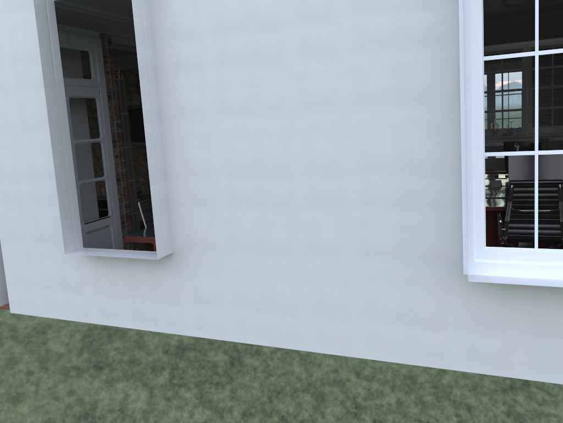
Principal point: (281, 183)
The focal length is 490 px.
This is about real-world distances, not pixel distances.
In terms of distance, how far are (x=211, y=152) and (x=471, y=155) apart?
183cm

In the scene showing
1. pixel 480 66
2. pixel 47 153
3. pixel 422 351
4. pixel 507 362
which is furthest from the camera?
pixel 47 153

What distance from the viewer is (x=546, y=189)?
426 cm

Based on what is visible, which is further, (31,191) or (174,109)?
(31,191)

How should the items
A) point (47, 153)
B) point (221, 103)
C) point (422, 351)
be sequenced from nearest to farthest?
point (422, 351)
point (221, 103)
point (47, 153)

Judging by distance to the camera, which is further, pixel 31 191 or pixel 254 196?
pixel 31 191

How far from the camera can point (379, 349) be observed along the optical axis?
3373 mm

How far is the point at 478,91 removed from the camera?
2793 millimetres

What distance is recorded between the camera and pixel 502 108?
320 inches

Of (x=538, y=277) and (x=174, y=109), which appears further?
(x=174, y=109)

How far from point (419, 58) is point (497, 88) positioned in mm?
5881

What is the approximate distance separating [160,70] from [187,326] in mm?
2051

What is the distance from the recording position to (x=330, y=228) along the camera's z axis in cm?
338

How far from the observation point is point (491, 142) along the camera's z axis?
8.13 metres

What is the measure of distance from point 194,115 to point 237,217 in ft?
2.73

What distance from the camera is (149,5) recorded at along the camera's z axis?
3.68 m

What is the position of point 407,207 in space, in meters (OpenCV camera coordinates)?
(0.82, 0.15, 3.16)

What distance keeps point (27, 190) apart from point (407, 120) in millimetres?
3437

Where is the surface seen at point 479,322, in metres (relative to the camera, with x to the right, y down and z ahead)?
(1.26, 0.88, 3.09)

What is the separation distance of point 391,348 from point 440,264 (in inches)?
27.4

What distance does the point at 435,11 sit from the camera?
115 inches

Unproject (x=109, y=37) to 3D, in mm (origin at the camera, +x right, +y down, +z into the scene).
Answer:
(-1972, -1679, 5568)

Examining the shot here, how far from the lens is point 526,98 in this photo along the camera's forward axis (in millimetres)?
7959
